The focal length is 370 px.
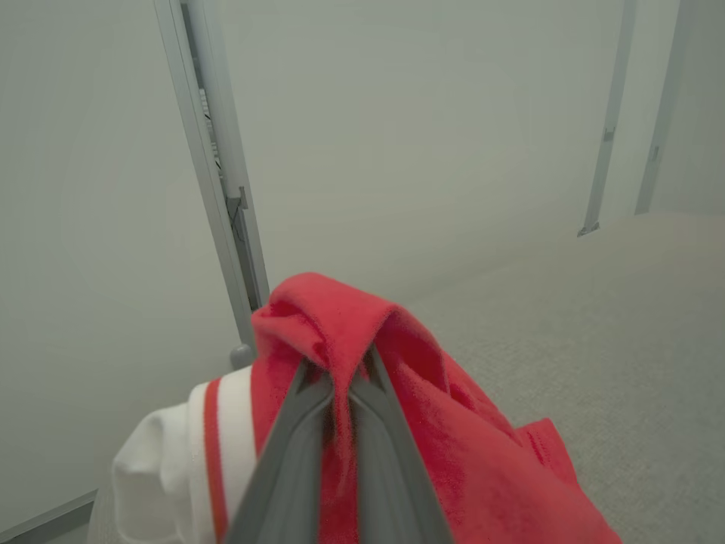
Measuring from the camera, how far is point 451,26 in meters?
0.664

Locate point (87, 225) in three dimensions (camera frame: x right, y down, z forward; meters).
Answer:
(-0.356, -0.061, 0.455)

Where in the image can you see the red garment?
[456,452]

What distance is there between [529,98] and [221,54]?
641mm

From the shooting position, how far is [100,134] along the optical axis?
0.440m

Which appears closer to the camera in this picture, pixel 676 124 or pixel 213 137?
pixel 213 137

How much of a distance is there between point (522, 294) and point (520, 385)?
16.1cm

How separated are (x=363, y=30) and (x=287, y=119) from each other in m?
0.179

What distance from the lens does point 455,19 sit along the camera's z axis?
0.665 m

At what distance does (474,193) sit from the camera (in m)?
0.840

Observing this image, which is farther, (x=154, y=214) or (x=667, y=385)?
(x=154, y=214)

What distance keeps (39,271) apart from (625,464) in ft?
2.024

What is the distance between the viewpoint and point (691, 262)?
460 mm

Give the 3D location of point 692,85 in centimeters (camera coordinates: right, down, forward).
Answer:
(70.3, -39.8, 83.7)

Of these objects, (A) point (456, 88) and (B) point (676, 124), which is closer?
(A) point (456, 88)

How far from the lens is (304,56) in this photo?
556 mm

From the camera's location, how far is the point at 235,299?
60.4cm

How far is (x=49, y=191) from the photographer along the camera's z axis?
42.3 cm
